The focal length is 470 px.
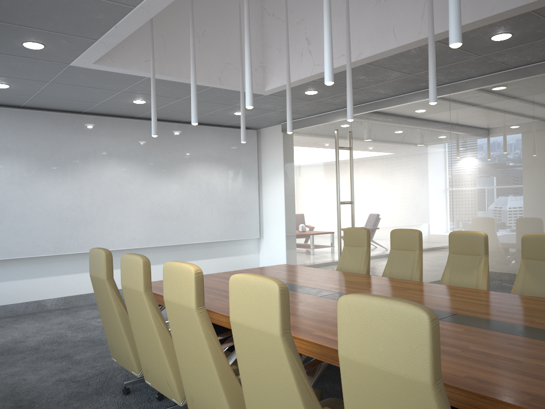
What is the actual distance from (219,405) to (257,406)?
1.59 ft

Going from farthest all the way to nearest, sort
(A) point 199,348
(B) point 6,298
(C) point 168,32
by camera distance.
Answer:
(B) point 6,298, (C) point 168,32, (A) point 199,348

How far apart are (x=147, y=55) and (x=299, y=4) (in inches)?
87.9

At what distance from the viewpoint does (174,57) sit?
6.32 m

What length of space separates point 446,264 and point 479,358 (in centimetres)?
287

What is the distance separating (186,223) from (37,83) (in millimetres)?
4101

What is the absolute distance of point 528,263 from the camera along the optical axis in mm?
4646

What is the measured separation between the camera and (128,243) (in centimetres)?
896

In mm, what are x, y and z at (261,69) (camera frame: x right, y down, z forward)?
(-167, -2066, 7229)

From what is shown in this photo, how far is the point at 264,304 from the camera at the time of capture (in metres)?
2.30

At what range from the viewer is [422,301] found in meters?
4.04

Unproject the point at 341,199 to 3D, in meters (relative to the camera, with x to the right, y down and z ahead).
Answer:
(1.32, -0.10, 9.00)

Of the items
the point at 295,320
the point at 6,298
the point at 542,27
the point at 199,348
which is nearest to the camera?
the point at 199,348

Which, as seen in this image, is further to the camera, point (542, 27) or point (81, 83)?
point (81, 83)

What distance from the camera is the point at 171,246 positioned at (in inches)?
383

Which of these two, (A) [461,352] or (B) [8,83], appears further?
(B) [8,83]

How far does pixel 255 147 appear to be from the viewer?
35.6ft

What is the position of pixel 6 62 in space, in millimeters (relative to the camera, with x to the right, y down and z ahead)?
(-3124, -1663, 5535)

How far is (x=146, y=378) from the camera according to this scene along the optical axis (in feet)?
13.0

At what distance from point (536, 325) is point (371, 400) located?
195 centimetres

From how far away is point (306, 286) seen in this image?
4.88m

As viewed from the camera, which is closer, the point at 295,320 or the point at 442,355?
the point at 442,355

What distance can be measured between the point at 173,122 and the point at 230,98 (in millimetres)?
2487
